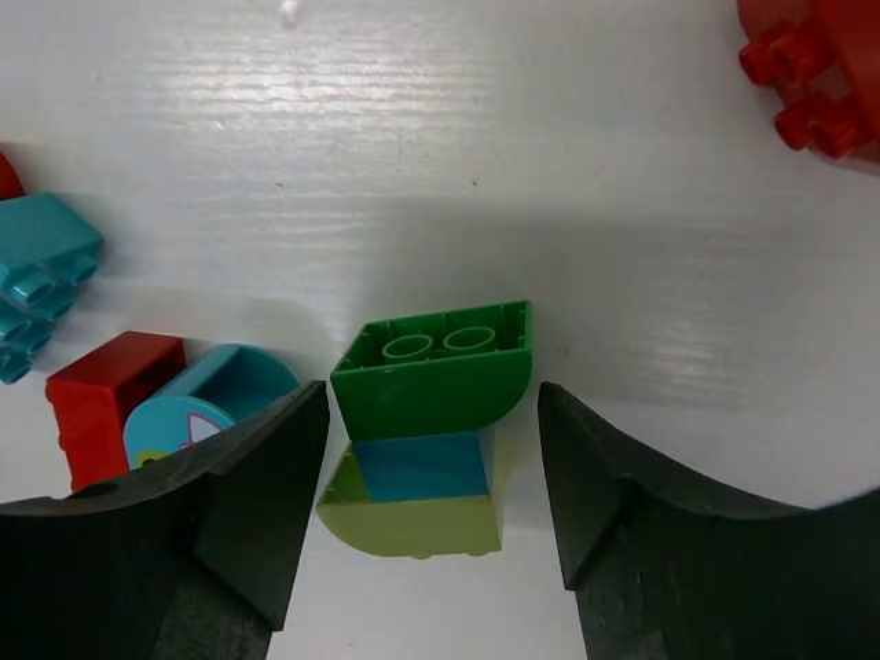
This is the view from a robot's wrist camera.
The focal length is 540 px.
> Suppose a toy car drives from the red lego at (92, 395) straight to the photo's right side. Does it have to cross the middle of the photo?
yes
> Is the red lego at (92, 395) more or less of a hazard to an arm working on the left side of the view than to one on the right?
more
